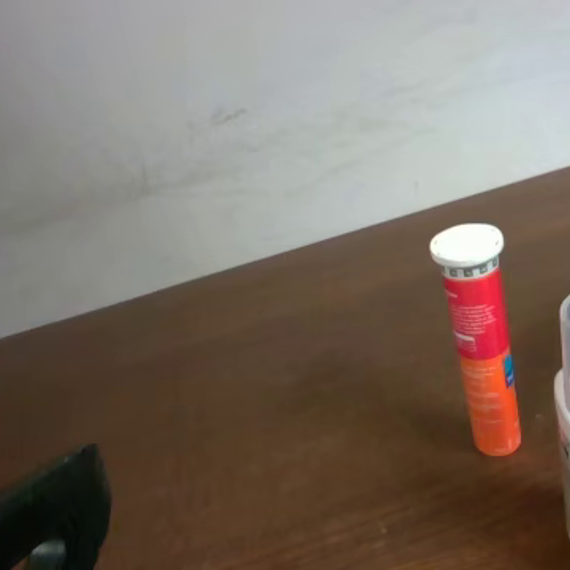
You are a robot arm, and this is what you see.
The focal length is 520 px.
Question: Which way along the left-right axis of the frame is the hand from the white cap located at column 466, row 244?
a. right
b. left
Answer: b.

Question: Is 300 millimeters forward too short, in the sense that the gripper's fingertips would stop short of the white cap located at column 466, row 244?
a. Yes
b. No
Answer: b.

